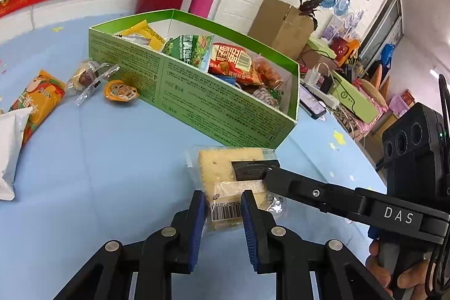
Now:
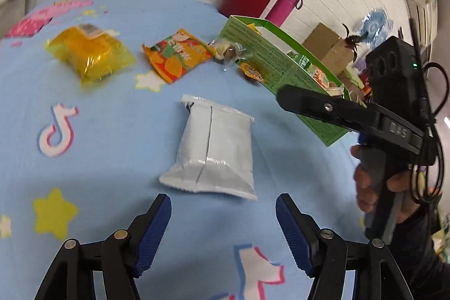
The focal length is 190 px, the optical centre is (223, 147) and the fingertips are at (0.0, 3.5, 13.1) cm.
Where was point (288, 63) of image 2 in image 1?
[156, 59]
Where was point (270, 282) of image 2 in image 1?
out of view
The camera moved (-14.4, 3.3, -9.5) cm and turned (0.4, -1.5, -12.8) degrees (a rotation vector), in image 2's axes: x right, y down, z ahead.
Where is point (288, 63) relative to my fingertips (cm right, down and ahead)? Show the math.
Same point in image 1: (156, 59)
Lens distortion: too large to triangulate
Depth by eye ≈ 26.2 cm
Right of the camera ≈ 10.2 cm
Down from the camera ≈ -13.1 cm
From the fingertips = (right, down, depth) - fingertips = (10.2, -13.1, 26.2) - (0.0, 3.5, 13.1) = (10.2, -16.6, 13.1) cm
Between the fingers? no
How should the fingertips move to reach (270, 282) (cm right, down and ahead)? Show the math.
Same point in image 1: out of view, so can't triangulate
Depth by eye ≈ 13.2 cm
Right of the camera ≈ 4.1 cm
Down from the camera ≈ 11.8 cm
From the fingertips = (right, down, depth) - fingertips = (4.1, 11.8, 13.2) - (0.0, 3.5, 13.1) = (4.1, 8.3, 0.1) cm
Between the fingers? no
